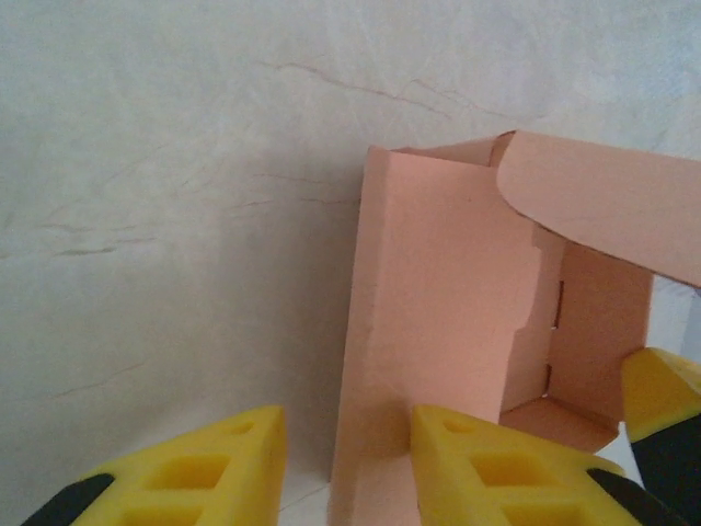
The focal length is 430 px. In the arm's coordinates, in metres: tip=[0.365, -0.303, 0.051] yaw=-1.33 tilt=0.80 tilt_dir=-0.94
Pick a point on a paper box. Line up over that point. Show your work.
Paper box: at (438, 318)
Spot straight below the gripper: (347, 427)
Offset right in the picture ≈ 0.022 m
Offset up in the picture ≈ 0.020 m
Picture right, in the arm's axes = (cos(yaw), sin(yaw)) = (cos(-1.33), sin(-1.33)) = (0.238, -0.971)
Picture up, in the arm's axes = (-sin(yaw), cos(yaw)) = (0.971, 0.238)
Move = offset right × picture right + offset up × picture up = 0.022 × (0.238, -0.971) + 0.020 × (0.971, 0.238) = (0.025, -0.017) m
Goal = tip + move = (0.365, -0.303) + (0.025, -0.017) = (0.390, -0.320) m
Distance to move = √(0.025² + (-0.017)²) = 0.030 m
Lined up to begin with (within 0.02 m)? 0.030 ≥ 0.02, so no
